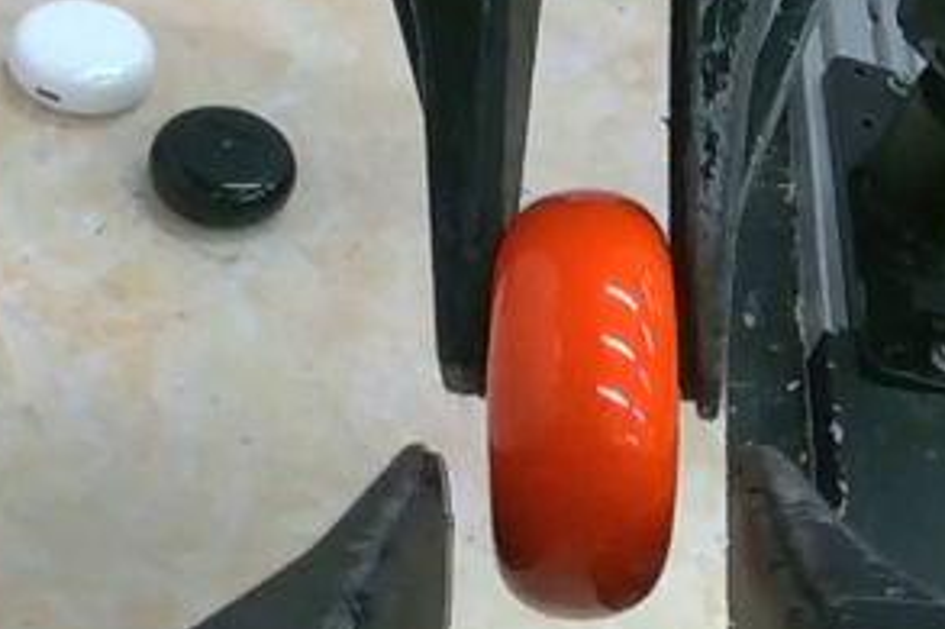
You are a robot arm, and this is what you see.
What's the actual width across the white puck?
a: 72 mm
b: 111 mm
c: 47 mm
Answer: c
